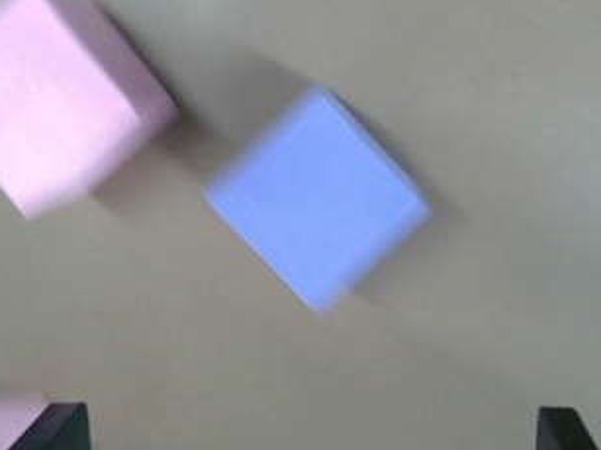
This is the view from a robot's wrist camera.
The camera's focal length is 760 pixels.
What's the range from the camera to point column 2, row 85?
Roughly 29.0 cm.
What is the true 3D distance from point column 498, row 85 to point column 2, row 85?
Roughly 20.4 cm.
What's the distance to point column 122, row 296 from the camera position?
Roughly 36.8 cm.
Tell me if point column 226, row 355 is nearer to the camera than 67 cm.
Yes.
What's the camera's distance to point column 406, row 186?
Roughly 28.5 cm.
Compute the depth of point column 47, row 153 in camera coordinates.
Roughly 29.4 cm.
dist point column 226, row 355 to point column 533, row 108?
Roughly 18.4 cm.
